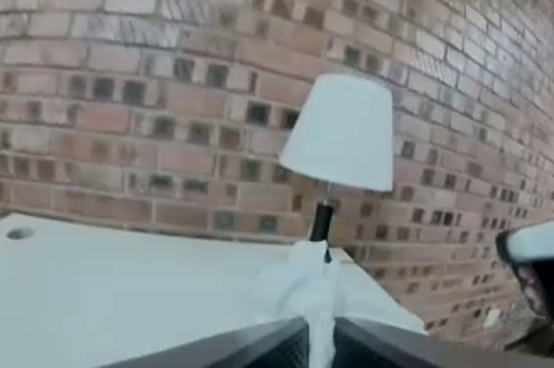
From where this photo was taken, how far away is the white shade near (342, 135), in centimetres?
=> 39.0 centimetres
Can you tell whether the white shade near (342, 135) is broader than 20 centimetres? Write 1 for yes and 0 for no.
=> 0
